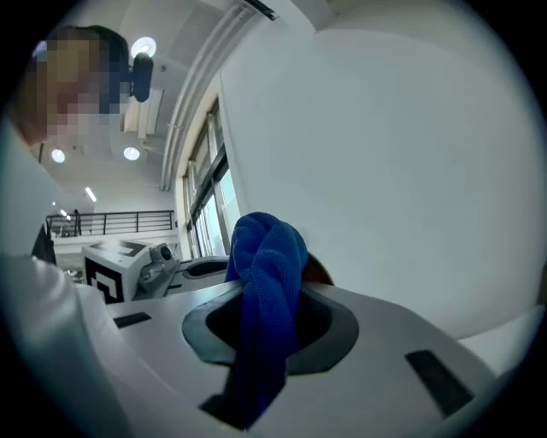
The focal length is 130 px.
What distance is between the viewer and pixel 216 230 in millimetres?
1938

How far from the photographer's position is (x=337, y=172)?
1.494 ft

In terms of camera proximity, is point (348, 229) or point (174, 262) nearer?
point (174, 262)

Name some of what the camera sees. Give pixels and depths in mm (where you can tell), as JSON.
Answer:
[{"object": "blue cloth", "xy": [266, 275], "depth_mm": 76}, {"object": "bowl", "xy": [318, 271]}]

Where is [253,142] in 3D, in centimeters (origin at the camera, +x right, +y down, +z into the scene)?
(-13.8, -48.9, 79.2)

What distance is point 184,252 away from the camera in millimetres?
3171

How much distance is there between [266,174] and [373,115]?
1.892ft

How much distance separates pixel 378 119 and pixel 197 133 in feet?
12.47

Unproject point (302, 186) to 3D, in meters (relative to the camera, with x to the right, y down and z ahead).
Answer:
(0.130, -0.132, 0.563)

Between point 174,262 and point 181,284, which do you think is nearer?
point 181,284

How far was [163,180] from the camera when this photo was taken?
382.7 cm

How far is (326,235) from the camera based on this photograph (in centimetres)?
49.8

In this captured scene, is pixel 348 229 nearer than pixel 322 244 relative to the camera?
Yes

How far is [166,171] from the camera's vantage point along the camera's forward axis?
3.55 m

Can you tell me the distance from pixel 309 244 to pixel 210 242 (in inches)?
81.79

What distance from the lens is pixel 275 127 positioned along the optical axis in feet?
2.17

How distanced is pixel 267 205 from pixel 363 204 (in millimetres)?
469

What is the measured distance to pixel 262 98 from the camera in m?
0.73
